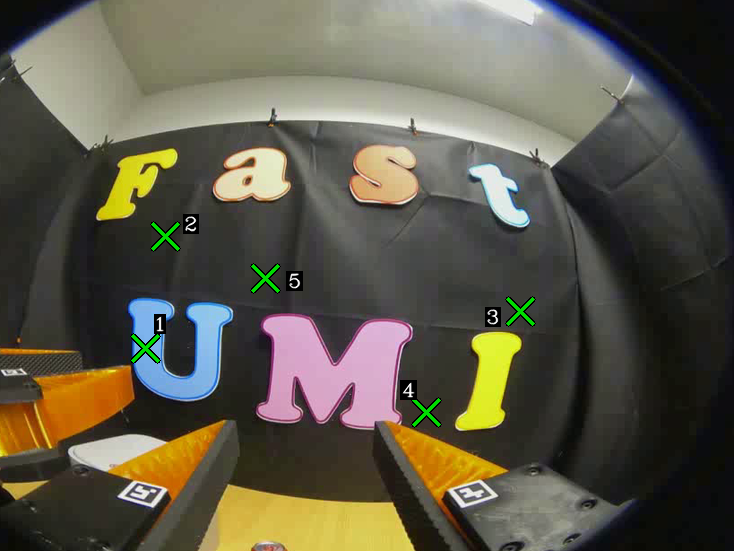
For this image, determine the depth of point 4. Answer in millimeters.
645 mm
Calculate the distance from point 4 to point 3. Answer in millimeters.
418 mm
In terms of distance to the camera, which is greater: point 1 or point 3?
Point 3
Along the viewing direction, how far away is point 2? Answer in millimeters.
658 mm
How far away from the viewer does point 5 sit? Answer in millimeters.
669 mm
